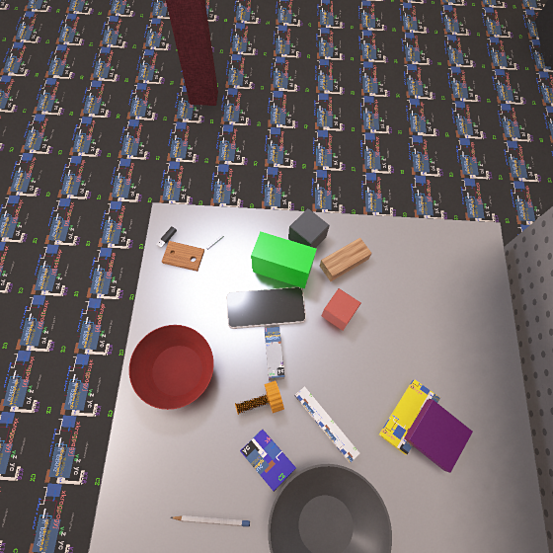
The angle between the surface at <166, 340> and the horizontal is 58 degrees.
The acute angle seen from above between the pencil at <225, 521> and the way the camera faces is 88 degrees.
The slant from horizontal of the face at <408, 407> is 0 degrees.
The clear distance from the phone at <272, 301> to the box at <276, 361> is 1.0 cm.
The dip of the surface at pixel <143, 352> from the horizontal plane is 64 degrees.
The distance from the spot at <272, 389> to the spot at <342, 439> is 14.0 cm.
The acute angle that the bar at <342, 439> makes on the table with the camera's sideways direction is 50 degrees.
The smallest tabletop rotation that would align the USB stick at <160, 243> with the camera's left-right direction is 55 degrees.
